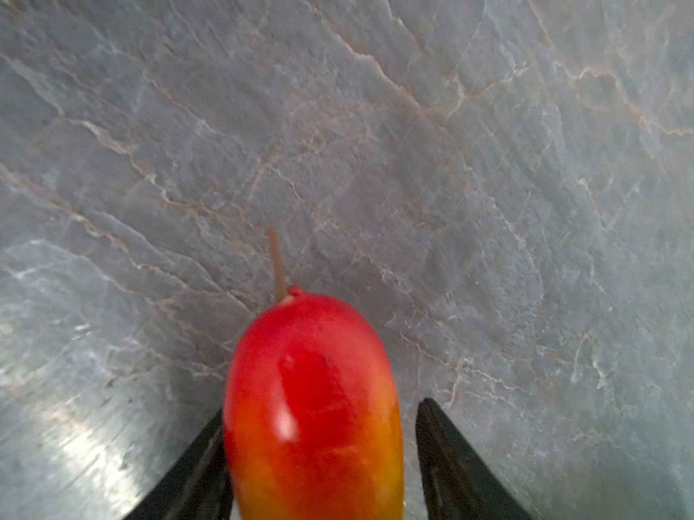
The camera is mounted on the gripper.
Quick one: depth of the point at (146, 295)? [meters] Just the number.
0.083
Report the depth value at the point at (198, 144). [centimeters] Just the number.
8.7
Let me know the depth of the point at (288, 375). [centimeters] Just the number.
6.8
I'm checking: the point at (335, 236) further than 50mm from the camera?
yes
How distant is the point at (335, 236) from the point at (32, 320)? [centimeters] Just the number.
9.1
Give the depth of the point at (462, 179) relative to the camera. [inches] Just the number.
5.2
